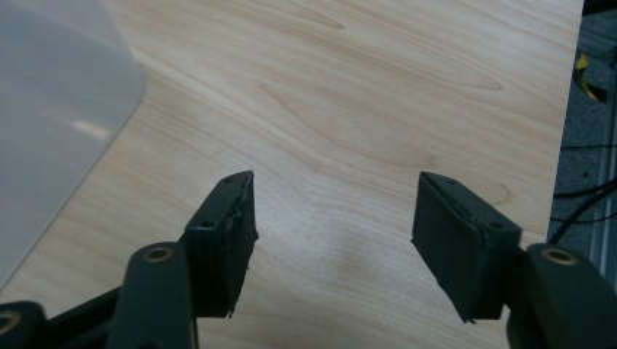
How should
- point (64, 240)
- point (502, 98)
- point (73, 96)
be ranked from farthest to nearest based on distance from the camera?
point (502, 98), point (73, 96), point (64, 240)

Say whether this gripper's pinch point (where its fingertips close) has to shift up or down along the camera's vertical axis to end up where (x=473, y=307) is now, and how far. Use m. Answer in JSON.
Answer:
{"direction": "down", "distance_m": 0.025}

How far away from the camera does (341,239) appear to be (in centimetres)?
14.7

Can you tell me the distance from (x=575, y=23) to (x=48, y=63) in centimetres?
31.5

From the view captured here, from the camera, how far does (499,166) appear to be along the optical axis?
16.6 centimetres

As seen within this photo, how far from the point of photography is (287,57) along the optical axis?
17.7 cm

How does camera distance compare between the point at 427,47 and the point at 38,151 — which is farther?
the point at 427,47

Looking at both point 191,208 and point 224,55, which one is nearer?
point 191,208

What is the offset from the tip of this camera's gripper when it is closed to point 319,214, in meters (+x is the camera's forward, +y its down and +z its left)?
(0.038, 0.013, 0.003)

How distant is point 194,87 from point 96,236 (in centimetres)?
8.5

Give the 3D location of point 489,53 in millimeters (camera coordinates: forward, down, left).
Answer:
(190, -73, -110)

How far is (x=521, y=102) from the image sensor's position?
7.12 inches

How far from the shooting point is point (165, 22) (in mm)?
179

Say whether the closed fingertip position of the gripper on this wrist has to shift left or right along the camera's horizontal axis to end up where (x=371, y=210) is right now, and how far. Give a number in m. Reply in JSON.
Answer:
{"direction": "right", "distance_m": 0.022}

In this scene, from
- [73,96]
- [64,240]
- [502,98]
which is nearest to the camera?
[64,240]

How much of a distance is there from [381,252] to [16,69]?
0.207 m

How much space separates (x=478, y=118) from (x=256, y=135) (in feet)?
0.399

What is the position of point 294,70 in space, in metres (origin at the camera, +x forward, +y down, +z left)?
(0.175, -0.057, 0.007)

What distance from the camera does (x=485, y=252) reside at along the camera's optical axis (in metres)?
0.069

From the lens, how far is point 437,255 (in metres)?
0.089

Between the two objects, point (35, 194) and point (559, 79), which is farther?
point (559, 79)

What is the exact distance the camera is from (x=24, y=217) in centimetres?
13.9

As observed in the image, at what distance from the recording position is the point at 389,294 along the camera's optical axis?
141 millimetres

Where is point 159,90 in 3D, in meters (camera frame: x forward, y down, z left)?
(0.164, -0.044, 0.078)

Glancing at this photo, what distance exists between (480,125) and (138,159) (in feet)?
0.587

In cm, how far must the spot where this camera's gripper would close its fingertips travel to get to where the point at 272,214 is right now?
4.5

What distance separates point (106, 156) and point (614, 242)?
3.966ft
